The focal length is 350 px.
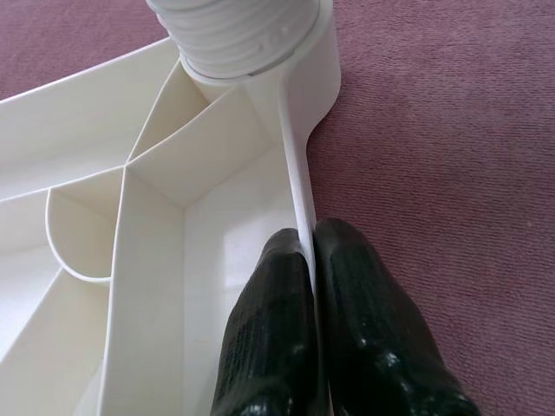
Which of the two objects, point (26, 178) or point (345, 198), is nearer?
point (345, 198)

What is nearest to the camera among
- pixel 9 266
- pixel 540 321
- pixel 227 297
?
pixel 540 321

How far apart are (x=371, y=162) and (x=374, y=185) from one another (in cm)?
1.1

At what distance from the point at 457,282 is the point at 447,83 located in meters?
0.081

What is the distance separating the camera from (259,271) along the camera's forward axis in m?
0.071

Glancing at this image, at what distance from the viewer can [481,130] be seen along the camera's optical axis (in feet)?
0.422

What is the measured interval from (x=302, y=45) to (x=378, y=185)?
0.057 meters

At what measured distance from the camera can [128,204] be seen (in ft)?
0.415

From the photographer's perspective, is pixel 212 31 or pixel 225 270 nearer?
pixel 212 31

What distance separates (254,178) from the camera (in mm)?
151

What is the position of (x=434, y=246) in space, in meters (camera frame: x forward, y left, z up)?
(0.115, -0.050, -0.013)

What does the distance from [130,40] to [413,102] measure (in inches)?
8.13

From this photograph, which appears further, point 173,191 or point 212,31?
point 173,191

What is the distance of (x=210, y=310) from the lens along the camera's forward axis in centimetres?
13.1

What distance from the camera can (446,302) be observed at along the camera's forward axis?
4.17 inches

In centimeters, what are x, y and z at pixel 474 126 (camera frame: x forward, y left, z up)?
(13.0, -7.1, 2.9)

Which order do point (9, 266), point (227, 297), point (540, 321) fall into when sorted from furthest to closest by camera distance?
point (9, 266), point (227, 297), point (540, 321)

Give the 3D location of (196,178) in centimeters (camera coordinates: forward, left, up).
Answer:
(14.9, 3.6, 1.2)

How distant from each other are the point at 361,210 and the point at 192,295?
7.2 cm

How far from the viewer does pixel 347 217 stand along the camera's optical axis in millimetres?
128

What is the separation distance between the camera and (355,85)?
0.505ft

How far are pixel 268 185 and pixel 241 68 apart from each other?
4.7 centimetres

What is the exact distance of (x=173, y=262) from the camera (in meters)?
0.141
